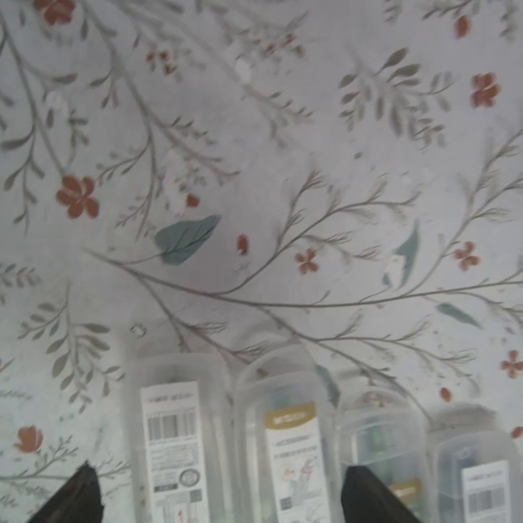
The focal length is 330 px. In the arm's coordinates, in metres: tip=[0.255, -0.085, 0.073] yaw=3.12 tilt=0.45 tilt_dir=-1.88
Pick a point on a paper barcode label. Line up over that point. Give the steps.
Paper barcode label: pixel (487, 505)
Where the gripper would land: (215, 411)
Offset right in the picture ≈ 0.130 m
Offset up in the picture ≈ -0.047 m
Picture right, in the arm's axes = (cos(yaw), sin(yaw)) = (cos(3.12), sin(3.12)) = (-1.000, 0.022)
Picture up, in the arm's axes = (-sin(yaw), cos(yaw)) = (-0.022, -1.000)
Move = offset right · picture right + offset up · picture up = 0.130 · (-1.000, 0.022) + (-0.047) · (-0.022, -1.000) = (-0.129, 0.050) m
Goal = tip + move = (0.255, -0.085) + (-0.129, 0.050) = (0.126, -0.035) m
Length of the move = √((-0.129)² + 0.050²) = 0.138 m
Lined up before the move (within 0.02 m)? 0.138 ≥ 0.02, so no
